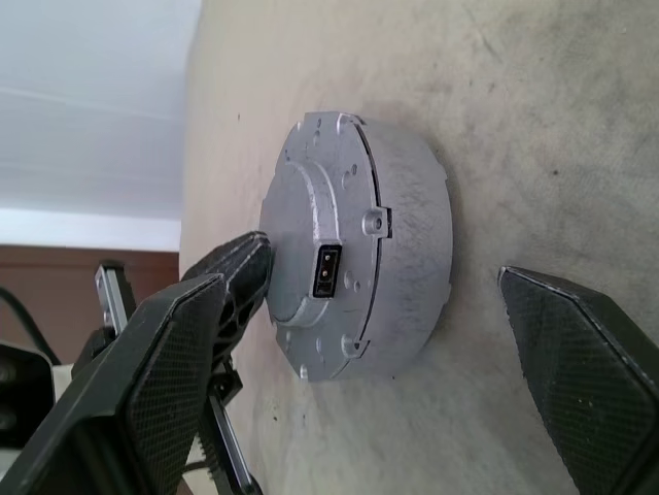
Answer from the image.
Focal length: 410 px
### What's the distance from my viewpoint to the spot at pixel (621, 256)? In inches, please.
3 in

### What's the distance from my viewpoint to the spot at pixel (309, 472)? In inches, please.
7 in

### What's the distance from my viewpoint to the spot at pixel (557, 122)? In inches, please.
4 in

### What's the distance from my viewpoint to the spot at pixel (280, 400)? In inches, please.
9 in

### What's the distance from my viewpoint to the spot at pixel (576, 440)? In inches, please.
3 in

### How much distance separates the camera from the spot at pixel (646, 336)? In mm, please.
65 mm

